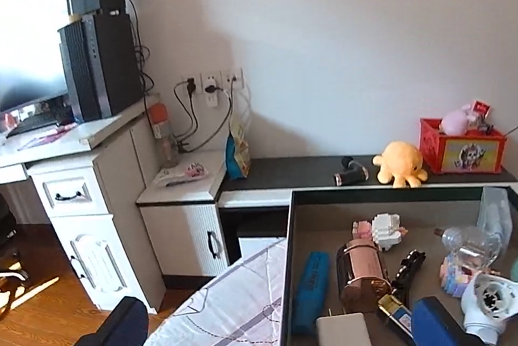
[request] After a pan to centre the copper canister that goes twice as far as needed, on which side of centre does the copper canister end up, right or left?
[reply] Left.
[request] Is the white charger block seen at x=342, y=335 closer to the left or right edge of the photo?
[reply] Right.
[request] Zoomed in at the top of this image and scrolling down, which of the white charger block seen at x=342, y=335 or the copper canister comes into view first?
[reply] The copper canister.
